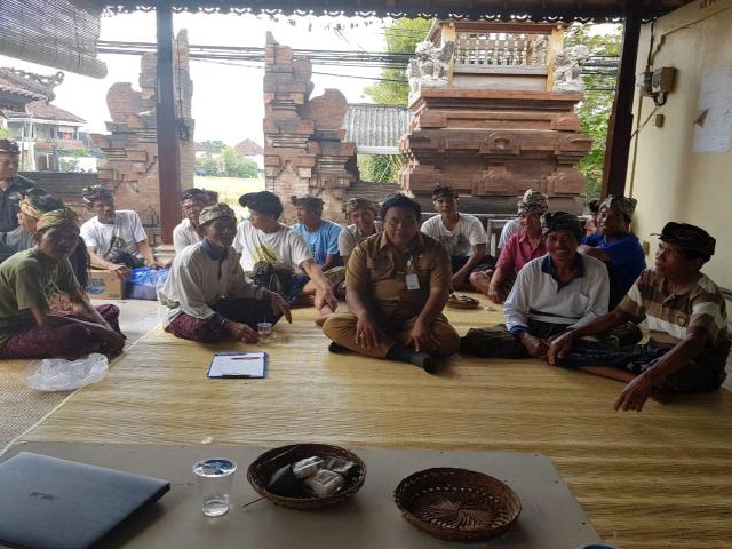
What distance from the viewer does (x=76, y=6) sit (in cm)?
512

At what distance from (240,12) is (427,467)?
502 cm

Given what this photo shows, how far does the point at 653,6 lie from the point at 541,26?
190cm

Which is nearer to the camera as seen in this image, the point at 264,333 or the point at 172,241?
the point at 264,333

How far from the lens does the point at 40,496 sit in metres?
1.36

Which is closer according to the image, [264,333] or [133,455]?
[133,455]

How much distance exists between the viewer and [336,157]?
25.8ft

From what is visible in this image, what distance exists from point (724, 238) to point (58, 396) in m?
5.03

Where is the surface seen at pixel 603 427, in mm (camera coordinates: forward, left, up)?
(2728, -1122, -723)

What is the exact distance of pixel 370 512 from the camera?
1.43m

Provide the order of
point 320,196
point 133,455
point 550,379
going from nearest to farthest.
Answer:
point 133,455, point 550,379, point 320,196

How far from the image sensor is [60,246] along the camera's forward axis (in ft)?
11.3

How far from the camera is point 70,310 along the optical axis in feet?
12.3

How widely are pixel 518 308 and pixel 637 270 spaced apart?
1.05 meters

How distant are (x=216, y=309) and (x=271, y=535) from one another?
2.87m

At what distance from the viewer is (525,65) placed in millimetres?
7319

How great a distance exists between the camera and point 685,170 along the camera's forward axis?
5401 mm

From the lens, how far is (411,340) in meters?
3.59

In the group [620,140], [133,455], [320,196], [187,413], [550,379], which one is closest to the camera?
[133,455]

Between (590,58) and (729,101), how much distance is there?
6.18 m

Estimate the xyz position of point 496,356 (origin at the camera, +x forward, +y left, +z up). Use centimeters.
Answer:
(368, -84, -52)

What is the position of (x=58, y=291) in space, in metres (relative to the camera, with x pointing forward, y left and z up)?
(3.61, 1.95, -0.11)

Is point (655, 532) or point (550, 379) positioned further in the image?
point (550, 379)
